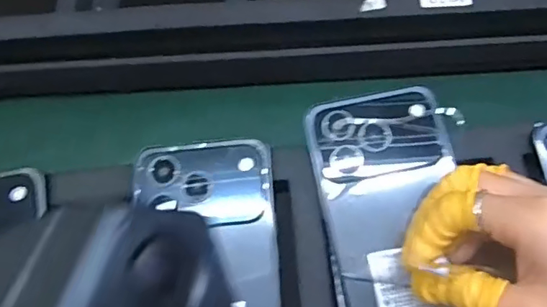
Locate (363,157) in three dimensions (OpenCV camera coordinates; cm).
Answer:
(5.0, 0.1, 28.9)

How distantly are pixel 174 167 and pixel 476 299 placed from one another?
0.167m

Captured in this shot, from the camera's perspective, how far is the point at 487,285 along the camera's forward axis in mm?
227

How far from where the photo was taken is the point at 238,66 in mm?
396

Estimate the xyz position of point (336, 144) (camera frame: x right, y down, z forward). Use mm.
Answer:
(35, -6, 292)

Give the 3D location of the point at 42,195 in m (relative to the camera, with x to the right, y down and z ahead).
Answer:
(-0.130, 0.022, 0.307)

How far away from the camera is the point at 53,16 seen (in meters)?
0.356

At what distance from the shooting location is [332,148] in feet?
0.958

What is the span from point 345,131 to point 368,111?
18 mm

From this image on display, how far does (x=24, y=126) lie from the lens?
424mm

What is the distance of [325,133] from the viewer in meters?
0.294

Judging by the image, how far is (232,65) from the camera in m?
0.396

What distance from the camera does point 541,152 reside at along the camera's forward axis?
28.3 centimetres

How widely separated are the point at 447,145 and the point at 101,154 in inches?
10.51

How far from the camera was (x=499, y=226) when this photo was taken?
0.222m
